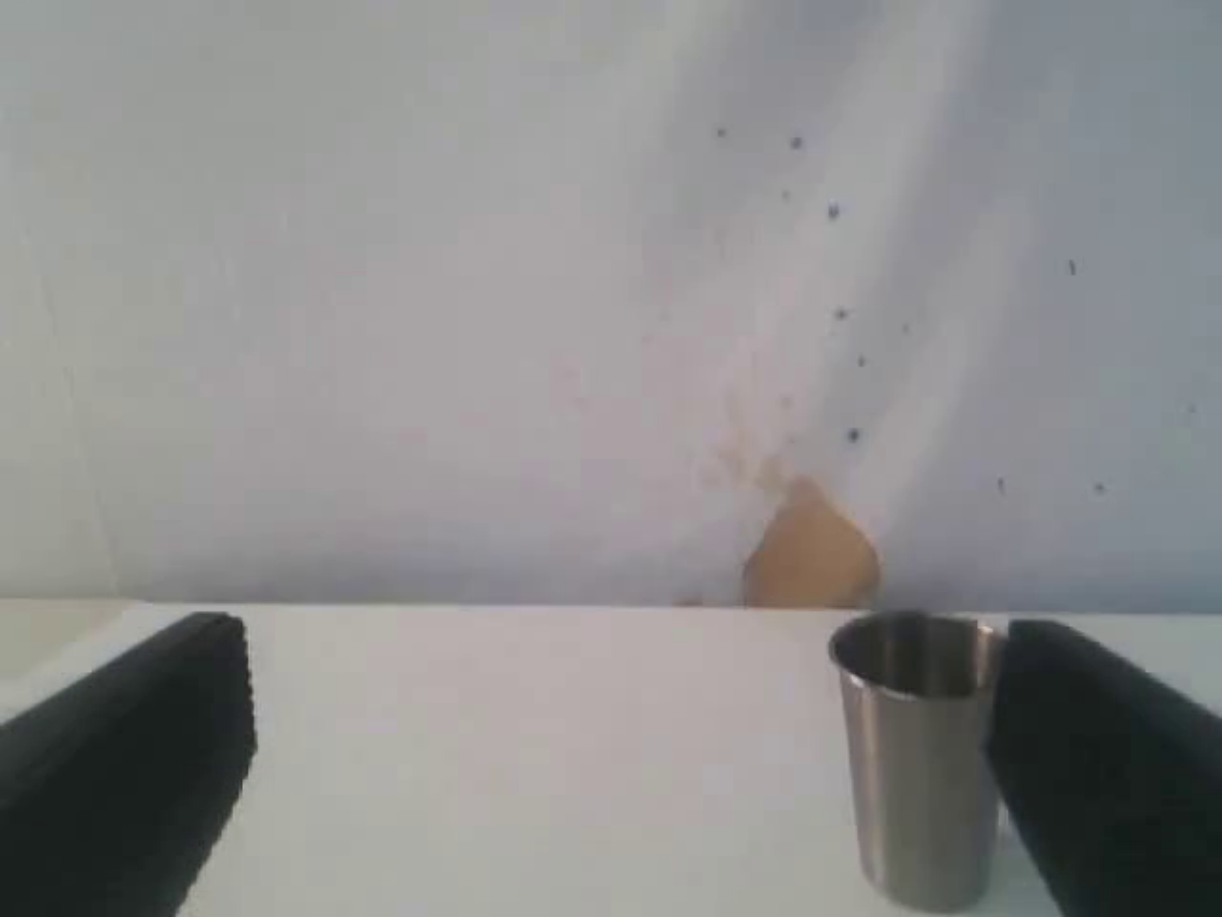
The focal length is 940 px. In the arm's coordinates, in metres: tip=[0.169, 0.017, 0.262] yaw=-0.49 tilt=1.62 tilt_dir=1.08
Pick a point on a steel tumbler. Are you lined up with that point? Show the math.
Steel tumbler: pixel (917, 774)
Spot straight below the gripper: below the image
Offset right in the image ≈ 0.124 m
Offset up in the image ≈ 0.252 m
Image right, in the arm's axes = (cos(yaw), sin(yaw)) = (cos(-0.49), sin(-0.49)) = (0.882, -0.471)
Image up, in the arm's axes = (-sin(yaw), cos(yaw)) = (0.471, 0.882)
Move = offset right × image right + offset up × image up = 0.124 × (0.882, -0.471) + 0.252 × (0.471, 0.882) = (0.228, 0.164) m
Target = tip + move = (0.169, 0.017) + (0.228, 0.164) = (0.397, 0.181) m
Length of the move = √(0.228² + 0.164²) = 0.281 m
Lined up (within 0.02 m)? 0.281 ≥ 0.02, so no
